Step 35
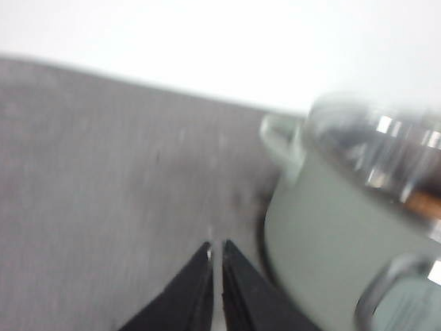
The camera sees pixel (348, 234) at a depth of 24.4 centimetres.
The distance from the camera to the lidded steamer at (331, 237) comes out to 25.5 centimetres.
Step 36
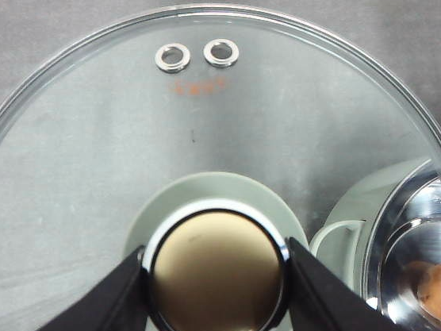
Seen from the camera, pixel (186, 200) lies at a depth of 13.1 centimetres.
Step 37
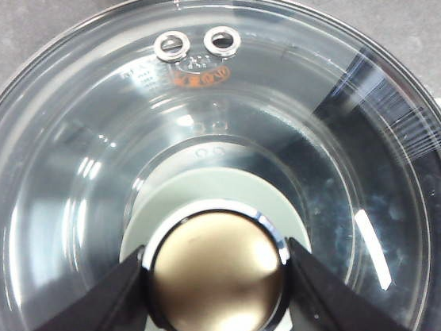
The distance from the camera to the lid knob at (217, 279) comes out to 10.8 centimetres.
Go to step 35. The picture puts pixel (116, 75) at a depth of 72.3 centimetres.
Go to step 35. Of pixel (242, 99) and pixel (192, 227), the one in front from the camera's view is pixel (192, 227).
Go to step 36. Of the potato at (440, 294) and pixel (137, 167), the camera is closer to the potato at (440, 294).
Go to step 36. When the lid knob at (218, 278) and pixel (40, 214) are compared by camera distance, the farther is pixel (40, 214).
